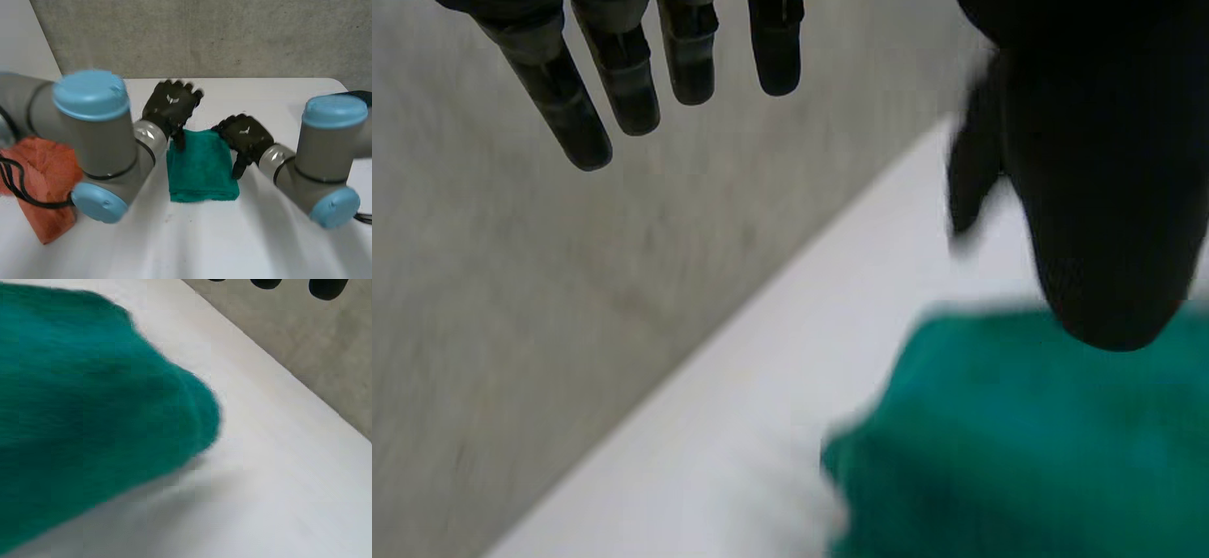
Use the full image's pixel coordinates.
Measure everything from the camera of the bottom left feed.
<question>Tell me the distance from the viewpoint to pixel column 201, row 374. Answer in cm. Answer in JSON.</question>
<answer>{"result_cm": 42.6}</answer>
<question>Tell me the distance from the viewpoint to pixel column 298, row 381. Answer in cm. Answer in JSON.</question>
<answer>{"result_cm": 65.2}</answer>
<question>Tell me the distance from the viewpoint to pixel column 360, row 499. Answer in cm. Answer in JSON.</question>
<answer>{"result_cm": 40.9}</answer>
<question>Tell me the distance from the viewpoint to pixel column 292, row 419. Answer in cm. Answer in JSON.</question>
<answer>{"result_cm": 48.0}</answer>
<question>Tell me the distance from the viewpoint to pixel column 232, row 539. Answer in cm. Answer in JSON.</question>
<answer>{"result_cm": 24.8}</answer>
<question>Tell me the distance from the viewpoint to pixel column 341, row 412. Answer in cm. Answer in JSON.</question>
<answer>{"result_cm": 62.5}</answer>
